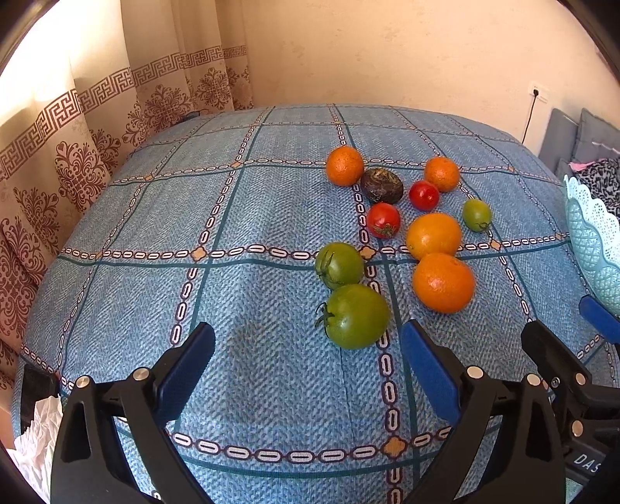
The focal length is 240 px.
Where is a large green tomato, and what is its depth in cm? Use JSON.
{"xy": [356, 315], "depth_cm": 11.0}
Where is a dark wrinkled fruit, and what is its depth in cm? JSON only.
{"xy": [379, 184], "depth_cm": 19.2}
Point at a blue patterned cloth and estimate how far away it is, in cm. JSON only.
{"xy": [212, 225], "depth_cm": 18.7}
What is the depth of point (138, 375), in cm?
6.0
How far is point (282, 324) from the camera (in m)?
0.137
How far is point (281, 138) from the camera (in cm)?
28.7
